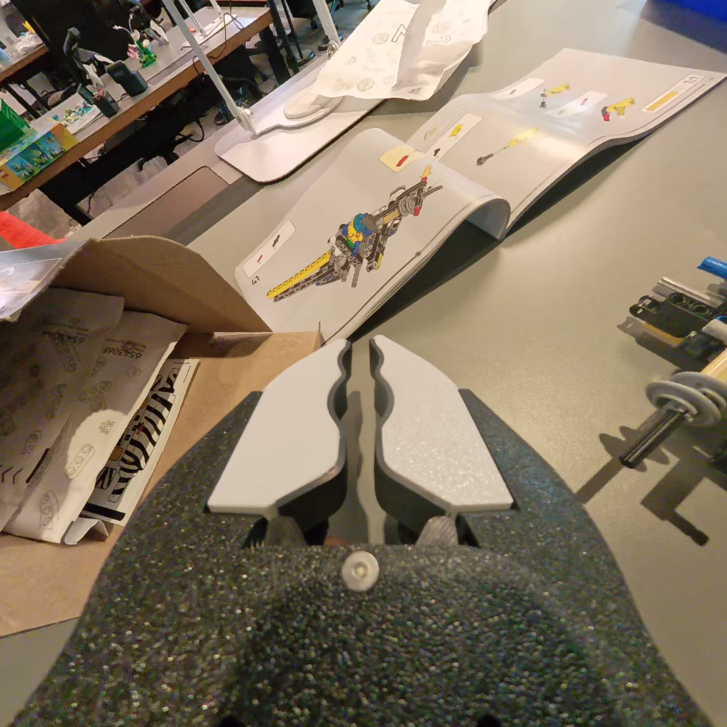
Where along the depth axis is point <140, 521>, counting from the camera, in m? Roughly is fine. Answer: 0.06 m
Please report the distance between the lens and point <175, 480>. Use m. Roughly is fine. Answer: 0.07 m
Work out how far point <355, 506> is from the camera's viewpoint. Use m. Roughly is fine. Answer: 0.15 m
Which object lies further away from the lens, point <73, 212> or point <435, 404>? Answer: point <73, 212>
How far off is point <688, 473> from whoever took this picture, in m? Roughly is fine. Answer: 0.12 m
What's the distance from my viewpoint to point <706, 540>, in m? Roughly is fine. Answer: 0.11 m
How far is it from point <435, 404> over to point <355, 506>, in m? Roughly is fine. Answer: 0.09 m
